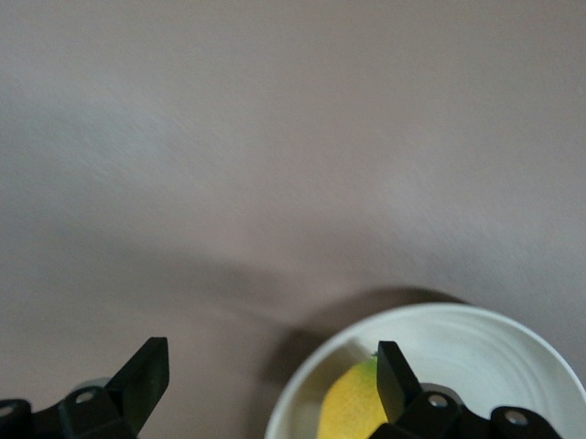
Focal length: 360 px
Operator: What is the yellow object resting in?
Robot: The yellow object is resting in a round white dish.
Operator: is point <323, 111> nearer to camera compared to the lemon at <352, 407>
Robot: no
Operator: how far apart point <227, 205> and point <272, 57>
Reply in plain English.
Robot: About 9.1 cm apart.
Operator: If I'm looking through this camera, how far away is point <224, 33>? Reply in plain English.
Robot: 20.5 cm from the camera.
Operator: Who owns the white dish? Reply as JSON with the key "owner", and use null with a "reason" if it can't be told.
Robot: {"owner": null, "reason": "The photo does not show who owns the dish."}
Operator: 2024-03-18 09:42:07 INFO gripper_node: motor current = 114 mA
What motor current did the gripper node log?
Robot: The gripper node logged a motor current of 114 mA.
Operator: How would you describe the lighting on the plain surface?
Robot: Dim, with soft shadows
